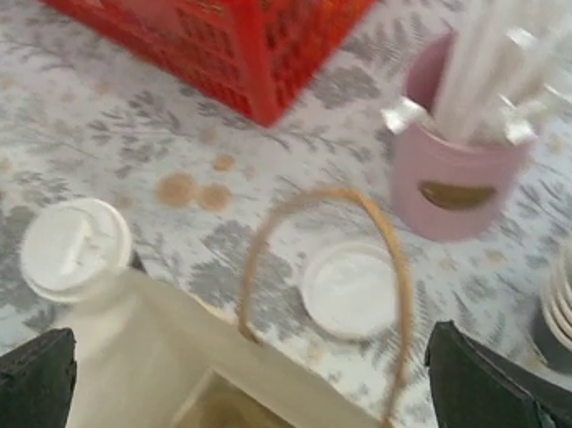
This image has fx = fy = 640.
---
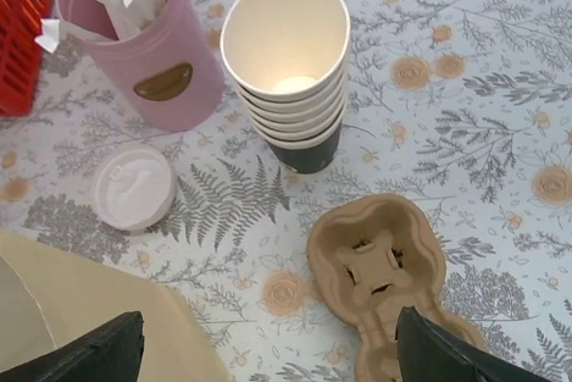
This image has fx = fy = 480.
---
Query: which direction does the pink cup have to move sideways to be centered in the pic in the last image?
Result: Right.
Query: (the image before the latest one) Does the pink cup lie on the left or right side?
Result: Right.
